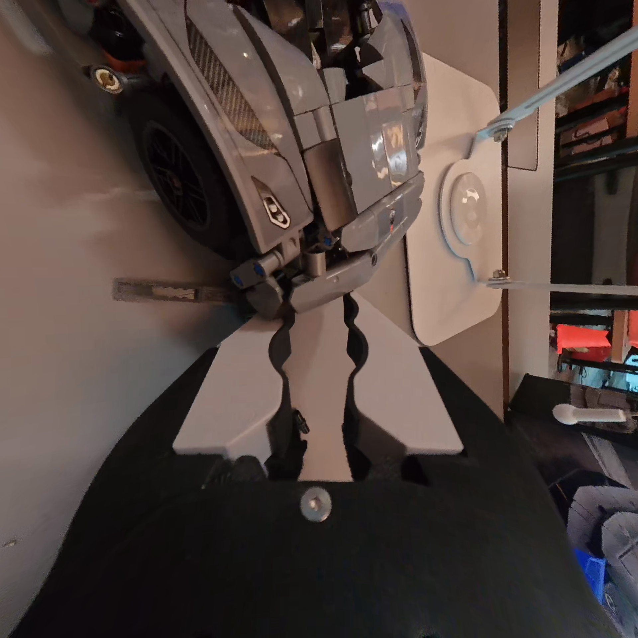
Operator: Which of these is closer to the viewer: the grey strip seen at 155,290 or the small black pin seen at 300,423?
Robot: the grey strip
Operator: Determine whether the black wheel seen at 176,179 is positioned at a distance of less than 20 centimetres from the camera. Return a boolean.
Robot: true
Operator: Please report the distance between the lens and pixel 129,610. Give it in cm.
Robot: 3.8 centimetres
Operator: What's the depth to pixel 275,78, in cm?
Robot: 7.1 centimetres
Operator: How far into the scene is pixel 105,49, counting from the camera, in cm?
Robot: 7.8 centimetres
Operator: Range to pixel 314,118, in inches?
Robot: 3.1 inches
